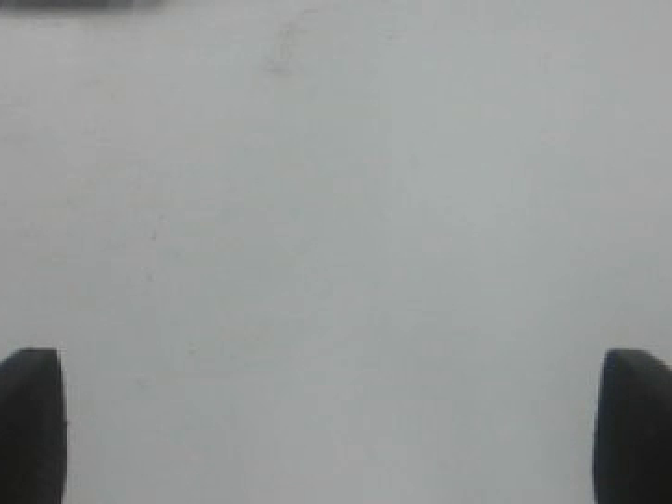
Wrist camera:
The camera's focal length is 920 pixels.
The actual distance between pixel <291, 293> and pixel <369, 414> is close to 3 inches.
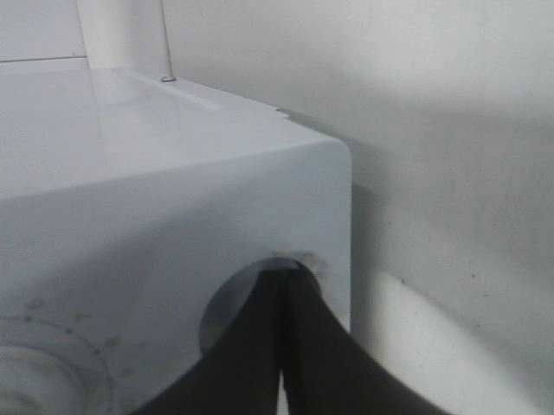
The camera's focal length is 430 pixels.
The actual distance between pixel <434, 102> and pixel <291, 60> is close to 3 inches.
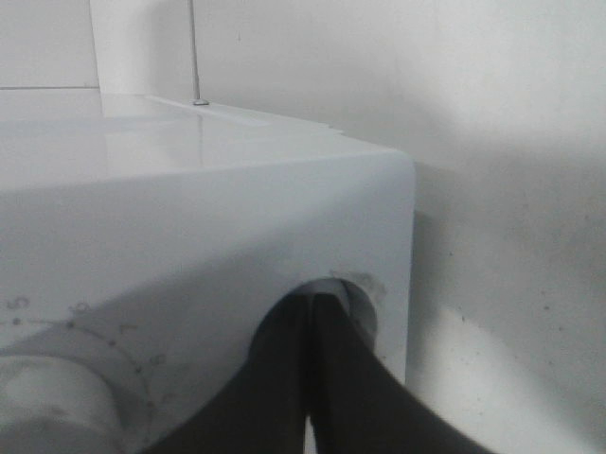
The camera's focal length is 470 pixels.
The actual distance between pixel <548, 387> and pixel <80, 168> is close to 4 inches.
